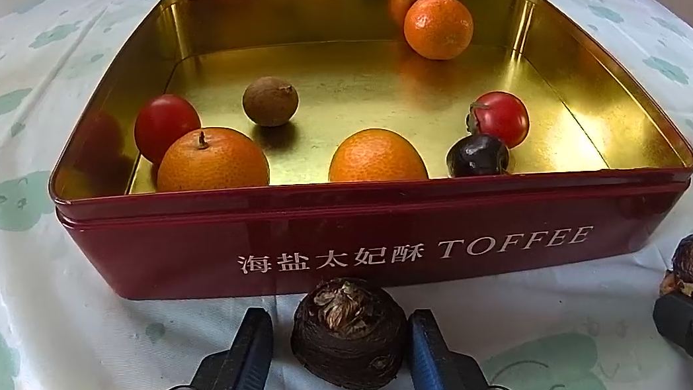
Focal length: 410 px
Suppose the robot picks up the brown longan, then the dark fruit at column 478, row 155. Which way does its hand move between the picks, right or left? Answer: Right.
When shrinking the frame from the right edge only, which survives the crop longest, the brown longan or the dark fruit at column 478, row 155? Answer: The brown longan.
